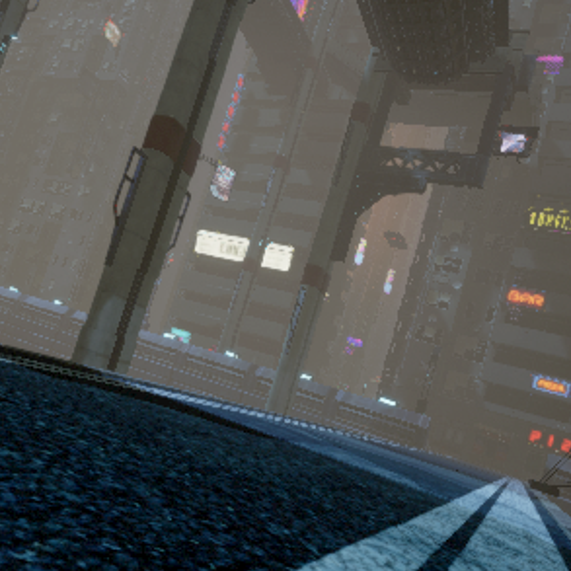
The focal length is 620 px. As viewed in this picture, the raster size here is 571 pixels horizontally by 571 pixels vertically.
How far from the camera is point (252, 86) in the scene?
65.5 metres

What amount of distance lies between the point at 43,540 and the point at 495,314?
55.1m

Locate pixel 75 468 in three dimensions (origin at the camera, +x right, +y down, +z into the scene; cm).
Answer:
(-59, 51, 167)

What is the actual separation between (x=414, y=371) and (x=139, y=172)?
39.7 metres

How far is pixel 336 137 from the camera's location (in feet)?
206

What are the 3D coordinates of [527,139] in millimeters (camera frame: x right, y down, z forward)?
(11064, -7018, 32622)

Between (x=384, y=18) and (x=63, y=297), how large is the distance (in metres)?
54.0

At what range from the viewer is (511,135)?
108 ft

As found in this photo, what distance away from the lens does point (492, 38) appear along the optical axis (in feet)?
94.2

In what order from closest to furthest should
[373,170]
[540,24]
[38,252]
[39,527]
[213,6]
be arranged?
[39,527]
[213,6]
[373,170]
[540,24]
[38,252]

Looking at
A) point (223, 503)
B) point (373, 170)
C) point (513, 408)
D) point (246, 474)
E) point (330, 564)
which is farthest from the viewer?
point (513, 408)

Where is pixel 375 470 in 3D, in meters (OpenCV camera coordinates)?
(0.73, 1.64, 5.83)

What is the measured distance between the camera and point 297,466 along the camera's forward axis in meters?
3.83

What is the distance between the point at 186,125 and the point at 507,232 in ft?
138

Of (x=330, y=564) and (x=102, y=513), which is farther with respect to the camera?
(x=330, y=564)

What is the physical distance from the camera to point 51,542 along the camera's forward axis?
3.44ft

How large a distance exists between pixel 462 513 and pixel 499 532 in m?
0.47

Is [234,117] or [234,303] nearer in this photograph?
[234,303]

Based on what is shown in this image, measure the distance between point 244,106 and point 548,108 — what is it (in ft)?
92.2

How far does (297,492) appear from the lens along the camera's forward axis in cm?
277

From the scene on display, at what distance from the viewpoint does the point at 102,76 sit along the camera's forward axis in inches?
2846

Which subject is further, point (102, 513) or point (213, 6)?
point (213, 6)

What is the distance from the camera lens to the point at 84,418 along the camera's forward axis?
2724mm
